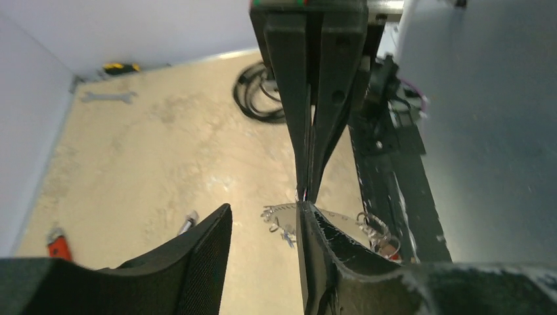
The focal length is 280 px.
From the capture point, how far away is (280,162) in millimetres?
556

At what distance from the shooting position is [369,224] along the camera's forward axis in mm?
472

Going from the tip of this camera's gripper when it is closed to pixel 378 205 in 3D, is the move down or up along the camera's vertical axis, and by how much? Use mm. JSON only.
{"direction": "down", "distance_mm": 54}

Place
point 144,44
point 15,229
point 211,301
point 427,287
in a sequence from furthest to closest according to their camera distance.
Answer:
point 144,44, point 15,229, point 211,301, point 427,287

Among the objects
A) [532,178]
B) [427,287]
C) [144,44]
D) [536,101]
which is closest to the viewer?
[427,287]

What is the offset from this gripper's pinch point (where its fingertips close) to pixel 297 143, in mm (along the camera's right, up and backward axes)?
(17, 35, -33)

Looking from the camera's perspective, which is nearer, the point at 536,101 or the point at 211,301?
the point at 211,301

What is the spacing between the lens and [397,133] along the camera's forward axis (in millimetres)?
530

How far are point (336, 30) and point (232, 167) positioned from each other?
1.518ft

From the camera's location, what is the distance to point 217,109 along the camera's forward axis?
0.648 meters

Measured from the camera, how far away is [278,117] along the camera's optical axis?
59.5 centimetres

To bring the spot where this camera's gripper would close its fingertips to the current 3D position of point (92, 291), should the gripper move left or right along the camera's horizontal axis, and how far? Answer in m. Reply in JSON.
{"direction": "left", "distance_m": 0.019}

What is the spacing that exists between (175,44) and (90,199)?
0.439 m

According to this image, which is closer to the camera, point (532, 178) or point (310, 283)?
point (310, 283)

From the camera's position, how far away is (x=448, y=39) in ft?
2.000

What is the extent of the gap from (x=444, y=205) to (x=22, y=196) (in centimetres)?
87.0

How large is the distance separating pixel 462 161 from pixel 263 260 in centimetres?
38.4

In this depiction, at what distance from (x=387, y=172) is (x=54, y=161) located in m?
0.755

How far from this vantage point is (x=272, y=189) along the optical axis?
0.534 meters

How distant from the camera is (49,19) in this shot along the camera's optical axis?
671 mm

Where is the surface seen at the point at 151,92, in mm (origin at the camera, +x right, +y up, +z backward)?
(-335, 172, -715)

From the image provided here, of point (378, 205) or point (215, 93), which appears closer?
point (378, 205)

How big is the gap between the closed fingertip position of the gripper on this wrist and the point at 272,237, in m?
0.363

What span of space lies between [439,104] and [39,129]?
92.1 centimetres

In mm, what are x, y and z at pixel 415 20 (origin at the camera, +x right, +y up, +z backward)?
(309, 327, -653)

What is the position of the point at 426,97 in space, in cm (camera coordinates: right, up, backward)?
(28.4, 12.4, -55.5)

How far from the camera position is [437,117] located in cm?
53.1
